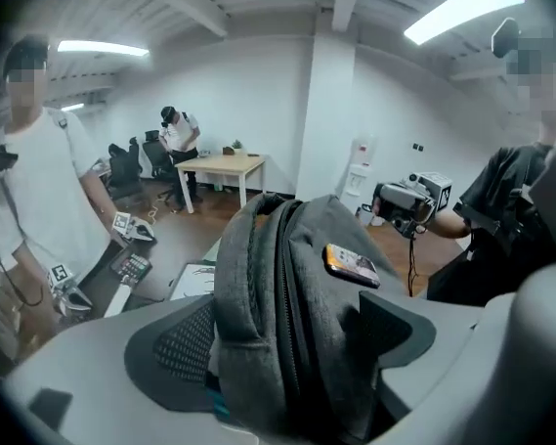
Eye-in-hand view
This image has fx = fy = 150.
what depth is the spot at [211, 168] at
In m, please.
=> 1.53
How far is the spot at [177, 192] from the spot at [195, 103]? In m, please.
=> 1.52
If you measured straight from the spot at [367, 123] to the spot at [291, 145] with a ruler, what would you get? In m, please.
=> 1.17
Find the distance between the spot at [195, 103] and the camera. In m, please.
=> 1.89
Please tell me the depth of the spot at [177, 192] as seen from the camera. In m, please.
=> 1.94
Checking: how far is the spot at [193, 206] from my camera right now? In m, please.
=> 2.11
